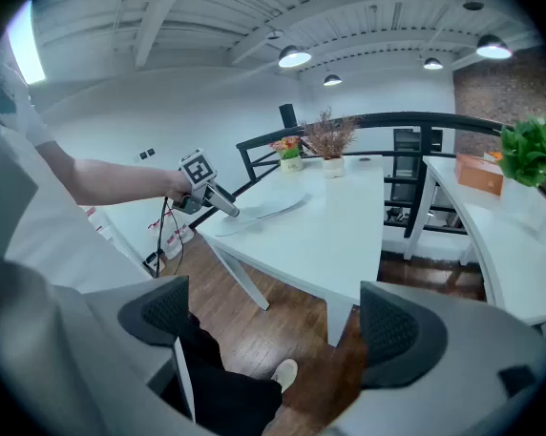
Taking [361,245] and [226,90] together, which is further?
[226,90]

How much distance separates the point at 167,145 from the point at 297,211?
2498 millimetres

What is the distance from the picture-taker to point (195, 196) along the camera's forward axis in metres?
0.328

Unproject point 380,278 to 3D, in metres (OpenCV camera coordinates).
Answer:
(0.778, 0.448, 0.866)

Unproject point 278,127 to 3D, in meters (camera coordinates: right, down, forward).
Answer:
(0.144, -2.653, 3.778)

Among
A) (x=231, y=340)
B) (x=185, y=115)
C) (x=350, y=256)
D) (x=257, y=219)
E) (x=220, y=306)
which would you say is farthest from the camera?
(x=185, y=115)

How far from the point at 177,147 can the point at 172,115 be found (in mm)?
547

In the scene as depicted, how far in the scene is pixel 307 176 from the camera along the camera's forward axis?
66.7cm

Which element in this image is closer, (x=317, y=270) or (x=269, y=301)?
(x=317, y=270)

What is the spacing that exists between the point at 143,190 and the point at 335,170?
2.105 ft

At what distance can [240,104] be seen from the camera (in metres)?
2.682

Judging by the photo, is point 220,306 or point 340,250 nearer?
point 340,250

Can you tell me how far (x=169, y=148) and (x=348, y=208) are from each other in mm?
2620

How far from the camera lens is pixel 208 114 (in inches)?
87.70

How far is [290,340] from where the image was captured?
0.749 metres

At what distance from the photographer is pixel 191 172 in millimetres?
301

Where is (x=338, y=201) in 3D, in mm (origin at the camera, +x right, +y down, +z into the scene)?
(206, -50, 428)

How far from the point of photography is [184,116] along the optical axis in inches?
75.45

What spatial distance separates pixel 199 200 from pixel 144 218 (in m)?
2.244

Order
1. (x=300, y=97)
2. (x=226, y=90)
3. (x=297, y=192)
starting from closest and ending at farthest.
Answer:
(x=297, y=192) < (x=226, y=90) < (x=300, y=97)

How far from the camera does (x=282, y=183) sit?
69.0cm

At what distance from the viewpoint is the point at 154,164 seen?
68.81 inches

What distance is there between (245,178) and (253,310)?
278.4 cm
